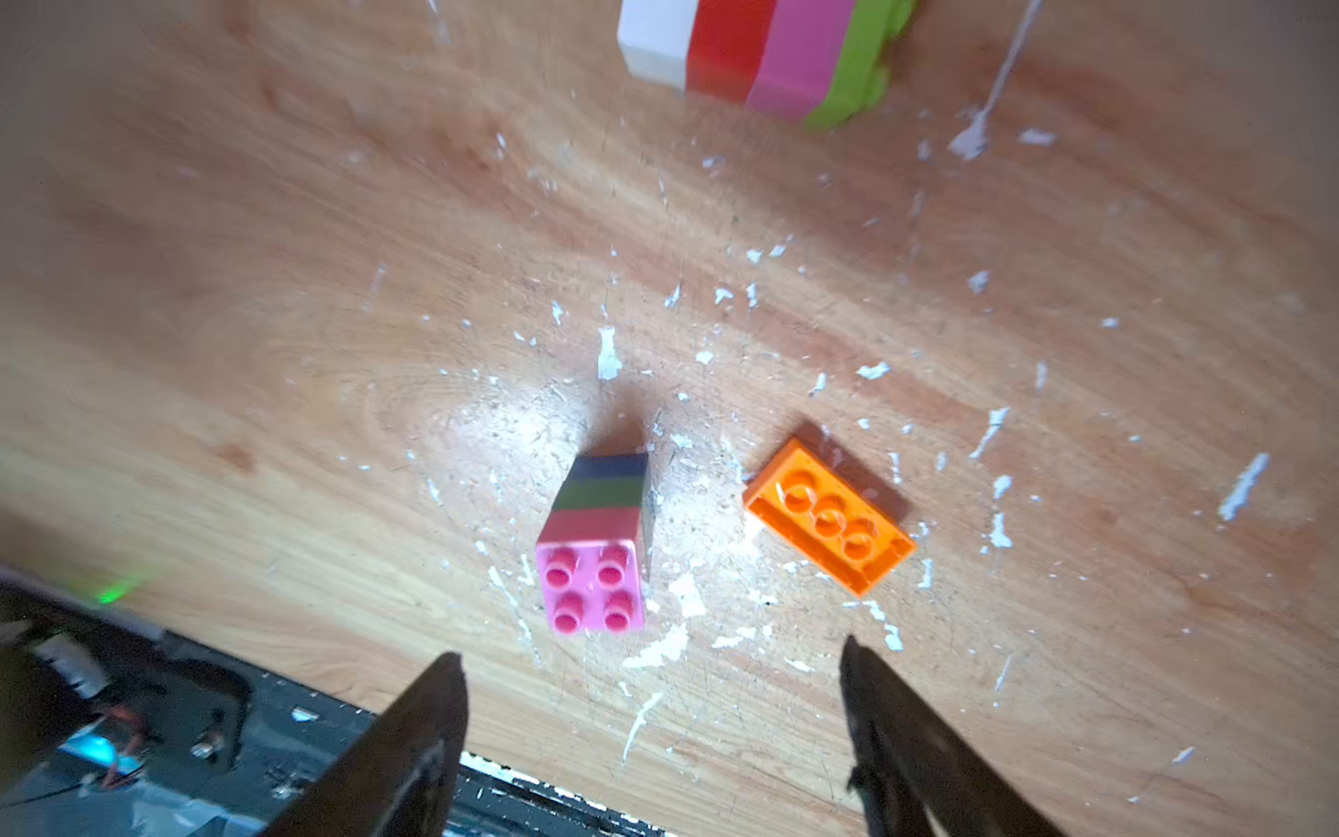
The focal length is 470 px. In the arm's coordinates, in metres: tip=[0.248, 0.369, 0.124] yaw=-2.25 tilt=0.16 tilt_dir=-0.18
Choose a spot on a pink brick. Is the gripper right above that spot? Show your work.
Pink brick: pixel (588, 550)
Going straight down, the gripper lands at: (678, 451)
Gap right in the image ~ -0.026 m
Gap up in the image ~ -0.007 m
Image right, in the arm's axes = (cos(yaw), sin(yaw)) = (cos(-2.25), sin(-2.25)) = (-0.628, -0.778)
Image up, in the arm's axes = (-sin(yaw), cos(yaw)) = (0.778, -0.628)
Move = gap right * image right + gap up * image up = -0.026 * (-0.628, -0.778) + (-0.007) * (0.778, -0.628) = (0.011, 0.025) m
Goal = tip + move = (0.248, 0.369) + (0.011, 0.025) = (0.259, 0.394) m
Distance to move = sqrt(0.011**2 + 0.025**2) = 0.027 m
Lined up (within 0.02 m)? 0.027 >= 0.02, so no
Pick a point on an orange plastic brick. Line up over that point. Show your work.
Orange plastic brick: pixel (811, 507)
Going straight down, the gripper lands at: (678, 451)
Gap right in the image ~ 0.055 m
Gap up in the image ~ -0.015 m
Image right, in the arm's axes = (cos(yaw), sin(yaw)) = (cos(-2.25), sin(-2.25)) = (-0.628, -0.778)
Image up, in the arm's axes = (-sin(yaw), cos(yaw)) = (0.778, -0.628)
Move = gap right * image right + gap up * image up = 0.055 * (-0.628, -0.778) + (-0.015) * (0.778, -0.628) = (-0.046, -0.033) m
Goal = tip + move = (0.248, 0.369) + (-0.046, -0.033) = (0.202, 0.336) m
Distance to move = sqrt((-0.046)**2 + (-0.033)**2) = 0.057 m
Already lined up (within 0.02 m)? 0.057 >= 0.02, so no
